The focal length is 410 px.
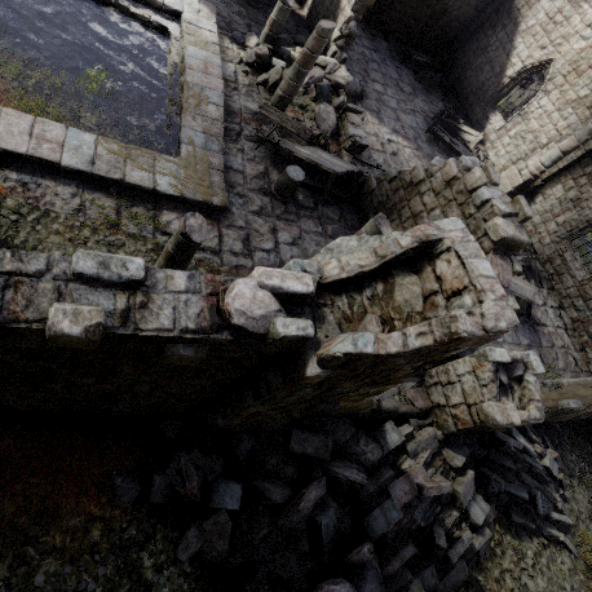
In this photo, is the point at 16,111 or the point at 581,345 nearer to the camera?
the point at 16,111

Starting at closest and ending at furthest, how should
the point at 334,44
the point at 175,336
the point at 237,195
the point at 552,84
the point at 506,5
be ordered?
the point at 175,336
the point at 237,195
the point at 334,44
the point at 552,84
the point at 506,5

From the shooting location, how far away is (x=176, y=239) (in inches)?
292

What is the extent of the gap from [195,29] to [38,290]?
13.5 metres

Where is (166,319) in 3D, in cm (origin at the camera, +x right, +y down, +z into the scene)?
(-121, 21, 374)

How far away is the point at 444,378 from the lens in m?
9.72

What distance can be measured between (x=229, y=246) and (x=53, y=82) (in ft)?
21.0

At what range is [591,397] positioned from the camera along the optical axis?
1188cm

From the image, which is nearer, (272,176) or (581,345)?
(272,176)

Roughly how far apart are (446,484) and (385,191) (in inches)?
300

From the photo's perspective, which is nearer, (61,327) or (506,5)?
(61,327)

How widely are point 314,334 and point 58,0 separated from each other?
1399 cm

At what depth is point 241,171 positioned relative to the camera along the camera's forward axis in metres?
11.7

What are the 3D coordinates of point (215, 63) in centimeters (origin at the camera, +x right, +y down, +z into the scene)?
(-267, -760, 1271)

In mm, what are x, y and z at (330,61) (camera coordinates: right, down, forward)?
(1272, -9109, 15520)

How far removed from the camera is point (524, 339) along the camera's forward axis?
1506cm

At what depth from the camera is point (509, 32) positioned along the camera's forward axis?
20477 mm

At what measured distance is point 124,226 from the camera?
895 centimetres

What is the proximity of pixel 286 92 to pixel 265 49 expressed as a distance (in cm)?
255

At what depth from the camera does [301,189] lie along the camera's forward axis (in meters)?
12.7

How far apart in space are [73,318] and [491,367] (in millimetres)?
8141

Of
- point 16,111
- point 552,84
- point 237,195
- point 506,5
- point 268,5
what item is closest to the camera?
point 16,111

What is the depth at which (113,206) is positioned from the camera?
29.5 feet
